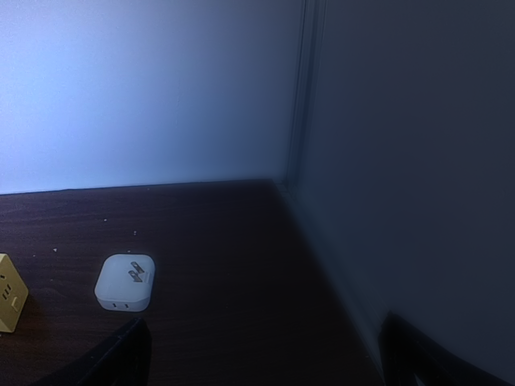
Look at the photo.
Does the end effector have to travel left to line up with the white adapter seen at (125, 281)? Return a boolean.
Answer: true
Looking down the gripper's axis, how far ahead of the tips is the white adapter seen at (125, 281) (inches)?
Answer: 4.6
